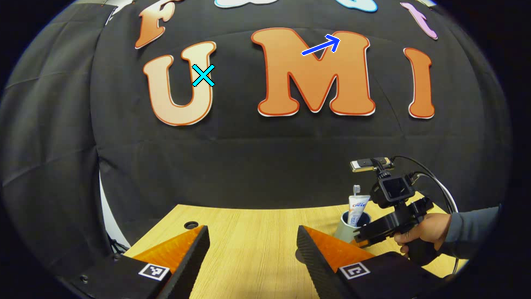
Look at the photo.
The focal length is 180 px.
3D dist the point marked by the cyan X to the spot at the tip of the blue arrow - 18.0 in
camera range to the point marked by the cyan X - 19.5 in
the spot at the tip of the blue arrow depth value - 16.5 in
